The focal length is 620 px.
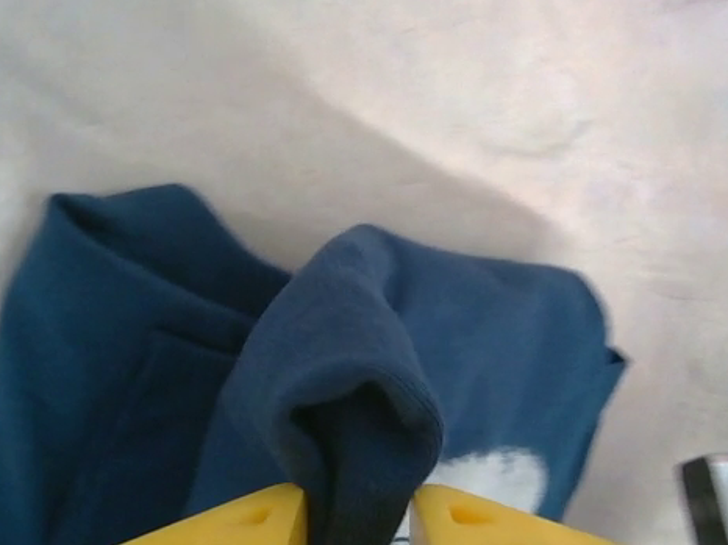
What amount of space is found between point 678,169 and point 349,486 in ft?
0.897

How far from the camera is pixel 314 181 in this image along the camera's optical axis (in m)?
0.182

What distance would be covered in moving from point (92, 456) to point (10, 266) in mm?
50

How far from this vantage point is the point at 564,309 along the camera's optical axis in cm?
23.3

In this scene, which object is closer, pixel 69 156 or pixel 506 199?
pixel 69 156

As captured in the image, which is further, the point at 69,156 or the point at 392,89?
the point at 392,89

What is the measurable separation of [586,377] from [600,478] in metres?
0.076

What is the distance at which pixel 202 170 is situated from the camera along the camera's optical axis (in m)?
0.161

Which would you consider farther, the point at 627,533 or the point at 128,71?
the point at 627,533

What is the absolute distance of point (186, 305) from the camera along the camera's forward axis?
0.513 feet

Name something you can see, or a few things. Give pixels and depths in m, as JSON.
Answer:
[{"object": "navy cloth", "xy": [356, 377], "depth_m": 0.093}]

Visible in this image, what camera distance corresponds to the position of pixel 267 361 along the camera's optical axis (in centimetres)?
11.4

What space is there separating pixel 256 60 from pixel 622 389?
0.746 feet

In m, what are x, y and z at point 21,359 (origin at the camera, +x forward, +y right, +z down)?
(0.138, -0.079, 0.020)

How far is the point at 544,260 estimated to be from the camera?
0.247 meters

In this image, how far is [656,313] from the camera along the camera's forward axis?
0.991ft

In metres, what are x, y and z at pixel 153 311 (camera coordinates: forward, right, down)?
(0.153, -0.053, 0.010)

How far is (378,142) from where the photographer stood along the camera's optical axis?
0.193 meters
